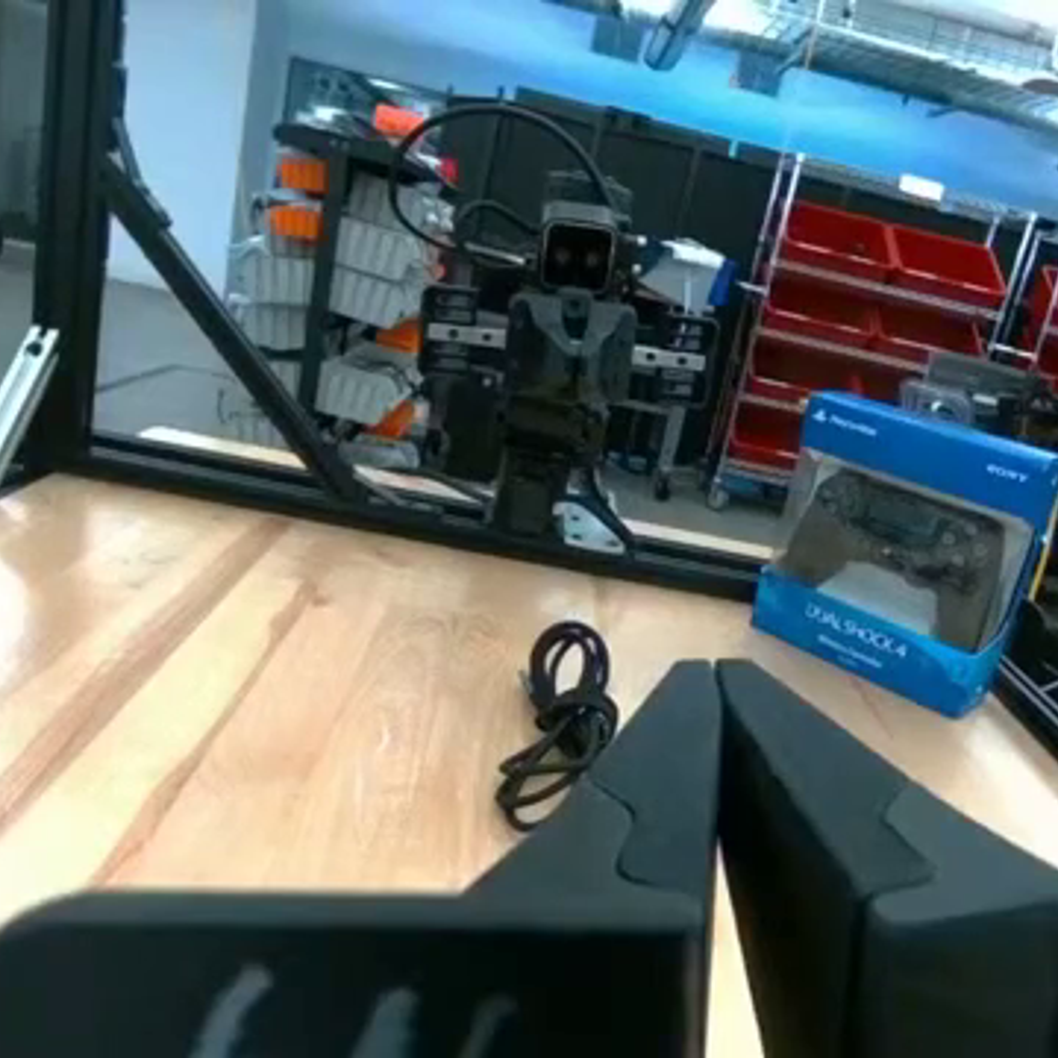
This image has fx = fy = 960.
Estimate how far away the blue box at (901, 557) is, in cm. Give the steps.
True size ≈ 18.1 cm
Opposite edges: (865, 674), (943, 421)
Apparent size = √((943 - 865)² + (674 - 421)²) = 265 px
Depth = focal length · true size / apparent size = 960 · 18.1 / 265 = 65.6 cm
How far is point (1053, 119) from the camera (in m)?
4.520
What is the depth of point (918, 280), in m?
3.729
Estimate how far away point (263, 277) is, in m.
2.553
